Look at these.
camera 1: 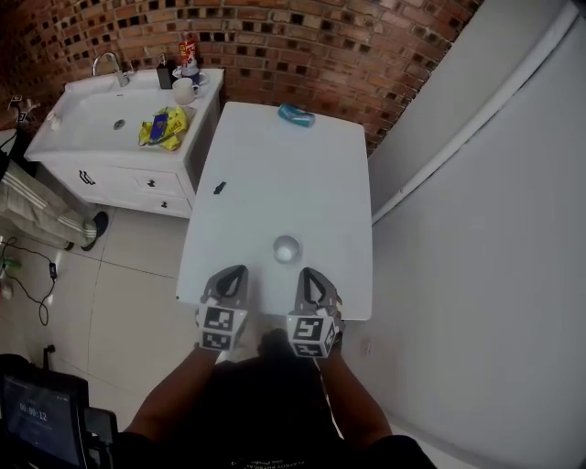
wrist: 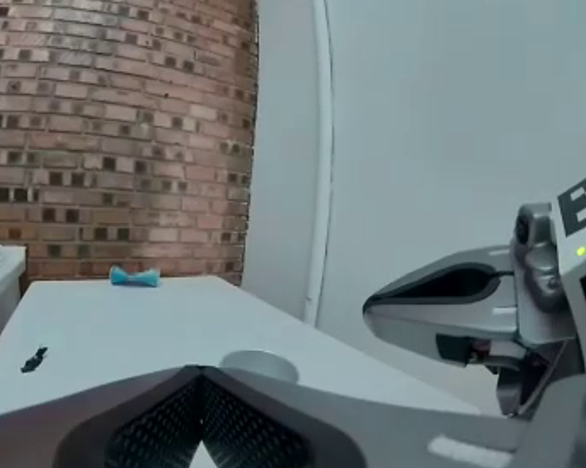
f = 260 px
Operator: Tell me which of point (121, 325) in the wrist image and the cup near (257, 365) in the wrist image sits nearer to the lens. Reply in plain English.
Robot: The cup near (257, 365) in the wrist image.
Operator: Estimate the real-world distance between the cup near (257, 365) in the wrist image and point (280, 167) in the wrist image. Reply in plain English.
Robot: About 78.4 cm.
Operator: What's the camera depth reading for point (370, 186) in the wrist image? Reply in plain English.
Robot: Its depth is about 69.4 cm.
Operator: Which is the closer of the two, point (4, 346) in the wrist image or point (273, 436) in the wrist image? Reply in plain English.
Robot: Point (273, 436) in the wrist image is closest.
